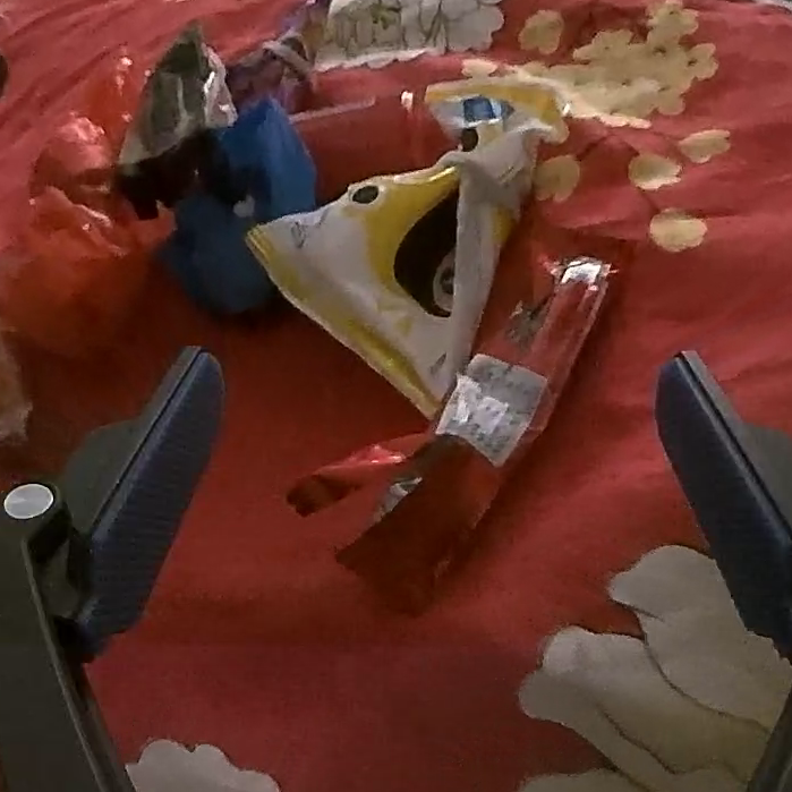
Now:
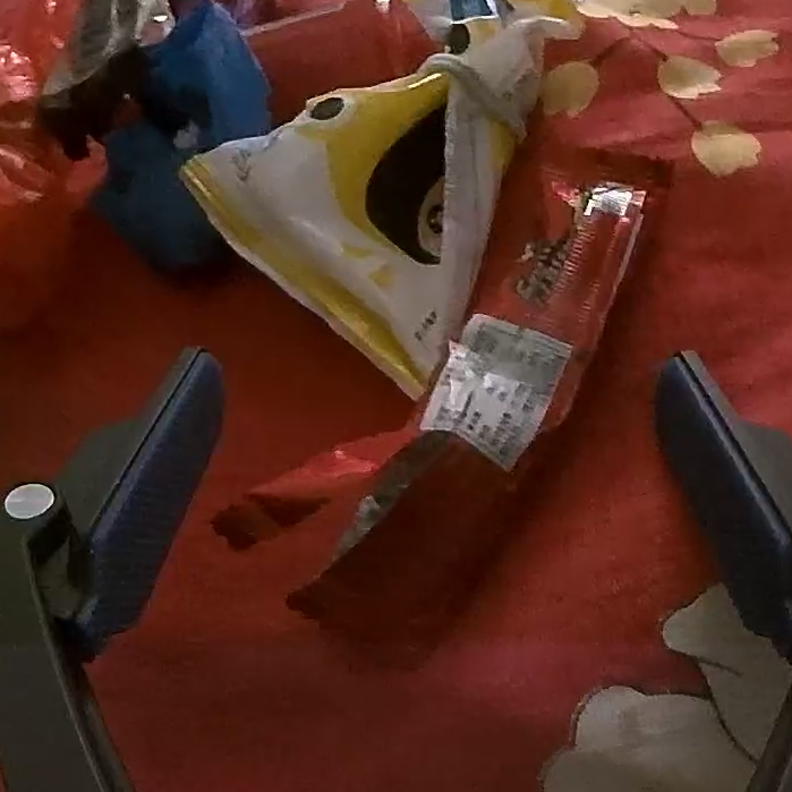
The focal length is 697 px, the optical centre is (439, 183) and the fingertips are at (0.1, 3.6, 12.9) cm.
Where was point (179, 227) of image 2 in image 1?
[237, 280]
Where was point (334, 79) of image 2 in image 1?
[366, 164]
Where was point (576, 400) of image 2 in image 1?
[551, 418]
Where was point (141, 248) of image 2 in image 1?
[201, 295]
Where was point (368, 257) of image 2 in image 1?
[395, 311]
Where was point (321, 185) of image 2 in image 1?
[360, 254]
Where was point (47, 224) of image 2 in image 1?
[129, 275]
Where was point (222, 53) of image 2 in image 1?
[279, 142]
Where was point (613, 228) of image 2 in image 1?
[583, 293]
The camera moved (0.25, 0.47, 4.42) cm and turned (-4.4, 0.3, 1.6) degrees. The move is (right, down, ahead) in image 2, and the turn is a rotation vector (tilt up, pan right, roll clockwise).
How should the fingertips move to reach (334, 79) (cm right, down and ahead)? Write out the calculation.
Same point in image 1: (366, 164)
Lens distortion: small
With the camera's turn undone = (366, 164) rotated by (4.4, -0.3, -1.6) degrees = (361, 112)
Shift in y = 112 − 79 = 33 px
Pixels from centre = 112 − 183 = -71 px
Depth = (focal length × move down − pixels from centre × move ahead) / shift = (697 × 0.47 − (-71) × 4.42) / 33 = (327.59 − (-313.82)) / 33 = 641.41 / 33 = 19.4 cm
Right of the camera = (x − centre x) × depth / focal length = (334 − 439) × 19.4 / 697 = -2.9 cm
Down from the camera = (y − centre y) × depth / focal length = (79 − 183) × 19.4 / 697 = -2.9 cm
Offset = (right, down, depth) − fingertips = (-2.9, -2.9, 19.4) − (0.1, 3.6, 12.9) = (-3.0, -6.5, 6.5) cm
Would the fingertips close on that exact spot? no
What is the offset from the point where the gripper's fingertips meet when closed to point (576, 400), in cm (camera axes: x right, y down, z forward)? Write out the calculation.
Same point in image 1: (551, 418)
Lens distortion: too large to triangulate
Estimated depth ≈ 12.0 cm
Right of the camera ≈ 2.5 cm
Down from the camera ≈ 3.9 cm
Offset = (right, down, depth) − fingertips = (2.5, 3.9, 12.0) − (0.1, 3.6, 12.9) = (2.4, 0.3, -0.9) cm
Would the fingertips close on that exact spot? maybe
